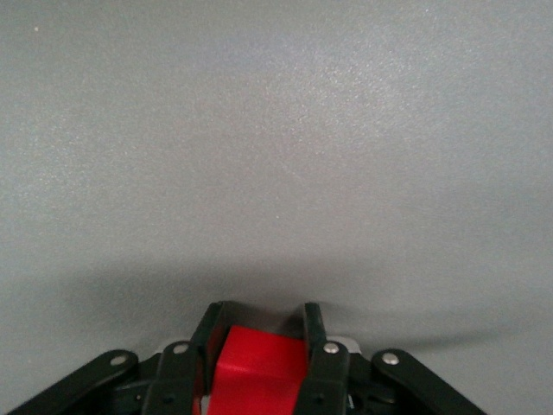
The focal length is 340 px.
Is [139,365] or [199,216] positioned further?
[199,216]

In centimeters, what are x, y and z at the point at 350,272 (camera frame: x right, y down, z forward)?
(3.3, 3.0, 15.6)

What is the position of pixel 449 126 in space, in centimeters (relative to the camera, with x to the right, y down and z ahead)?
(7.9, -3.8, 15.3)

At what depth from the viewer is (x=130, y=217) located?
0.512 feet

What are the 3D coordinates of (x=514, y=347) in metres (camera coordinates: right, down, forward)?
(0.111, 0.065, 0.156)

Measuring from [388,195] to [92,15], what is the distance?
160 mm

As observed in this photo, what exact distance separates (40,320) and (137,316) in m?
0.05

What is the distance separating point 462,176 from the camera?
154 millimetres

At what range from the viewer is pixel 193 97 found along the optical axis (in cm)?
15.4

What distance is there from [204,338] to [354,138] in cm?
10.7

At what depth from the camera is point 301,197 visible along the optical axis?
155 mm

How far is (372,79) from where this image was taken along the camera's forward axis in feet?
0.50

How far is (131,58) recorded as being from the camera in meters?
0.15

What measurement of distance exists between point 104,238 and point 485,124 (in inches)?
7.29

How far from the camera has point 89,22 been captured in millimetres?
154

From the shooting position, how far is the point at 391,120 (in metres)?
0.15

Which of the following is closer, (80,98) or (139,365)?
(139,365)

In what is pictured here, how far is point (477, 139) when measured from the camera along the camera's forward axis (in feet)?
0.50

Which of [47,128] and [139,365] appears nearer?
[139,365]

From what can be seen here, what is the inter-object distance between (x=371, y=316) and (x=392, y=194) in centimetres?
5.7

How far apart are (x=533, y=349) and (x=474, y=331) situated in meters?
0.03
